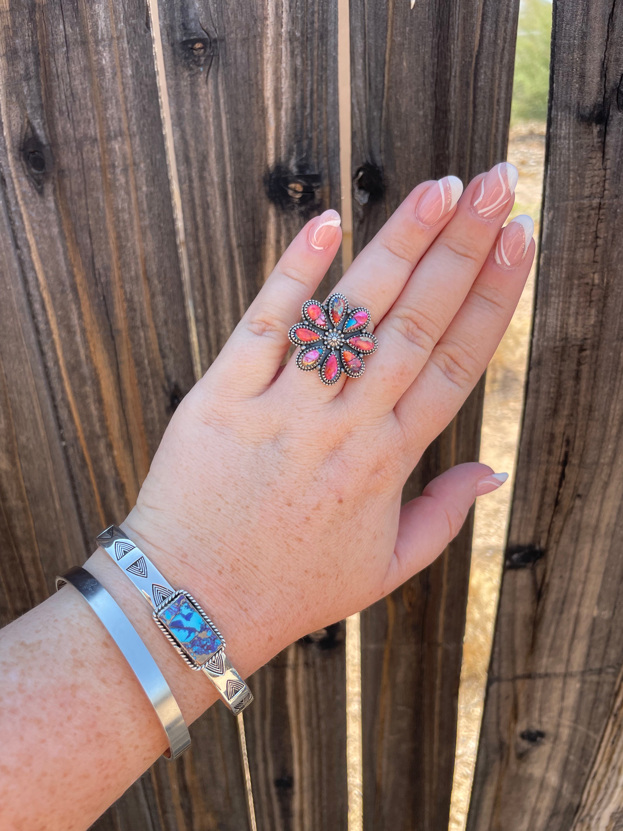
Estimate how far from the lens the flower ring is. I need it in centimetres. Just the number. 22.0
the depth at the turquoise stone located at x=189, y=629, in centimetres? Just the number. 20.6
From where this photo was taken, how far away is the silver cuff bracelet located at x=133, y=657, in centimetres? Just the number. 19.8
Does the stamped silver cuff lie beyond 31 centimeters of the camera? No
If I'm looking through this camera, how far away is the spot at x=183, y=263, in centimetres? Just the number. 29.0
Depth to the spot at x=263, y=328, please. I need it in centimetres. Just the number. 22.7
